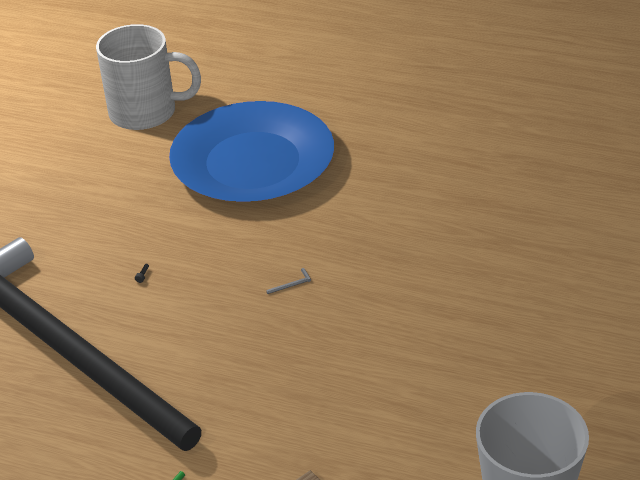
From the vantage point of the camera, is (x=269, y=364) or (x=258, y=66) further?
(x=258, y=66)

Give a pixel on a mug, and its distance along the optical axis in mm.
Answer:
(143, 80), 1533 mm

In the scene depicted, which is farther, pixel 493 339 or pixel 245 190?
pixel 245 190

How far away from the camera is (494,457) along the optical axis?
43.92 inches

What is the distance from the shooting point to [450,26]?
1.703 metres

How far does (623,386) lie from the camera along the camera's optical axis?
48.86 inches

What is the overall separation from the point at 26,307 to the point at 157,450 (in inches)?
8.39

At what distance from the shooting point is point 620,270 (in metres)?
1.356

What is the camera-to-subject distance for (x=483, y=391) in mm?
1245

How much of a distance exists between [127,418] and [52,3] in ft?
2.433

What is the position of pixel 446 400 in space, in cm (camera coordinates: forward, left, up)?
(123.9, -11.3, -14.4)

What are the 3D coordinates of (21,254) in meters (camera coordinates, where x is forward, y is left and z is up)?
(1.390, 0.299, -0.015)

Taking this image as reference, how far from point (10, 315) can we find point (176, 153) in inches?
10.89

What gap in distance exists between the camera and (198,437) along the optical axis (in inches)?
47.67

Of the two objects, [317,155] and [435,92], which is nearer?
[317,155]

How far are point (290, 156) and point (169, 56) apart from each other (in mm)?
178

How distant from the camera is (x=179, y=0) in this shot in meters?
1.782

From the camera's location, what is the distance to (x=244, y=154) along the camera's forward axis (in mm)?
1522
